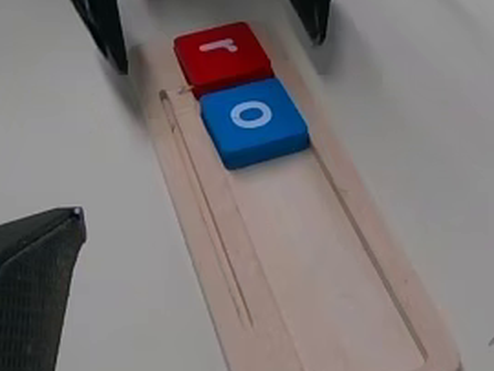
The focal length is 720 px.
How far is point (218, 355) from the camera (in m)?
0.208
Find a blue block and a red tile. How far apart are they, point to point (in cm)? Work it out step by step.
Blue block: at (255, 121), depth: about 25.1 cm
Red tile: at (222, 57), depth: about 27.2 cm
Offset in the image plane: about 2.8 cm
Depth offset = 27.2 - 25.1 = 2.1 cm
Total distance = sqrt(offset in the image plane^2 + depth offset^2) = sqrt(2.8^2 + 2.1^2) = 3.5 cm
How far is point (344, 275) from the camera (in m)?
0.224
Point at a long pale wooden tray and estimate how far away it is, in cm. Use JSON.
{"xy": [332, 335], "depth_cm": 21.0}
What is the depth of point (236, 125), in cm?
25.0
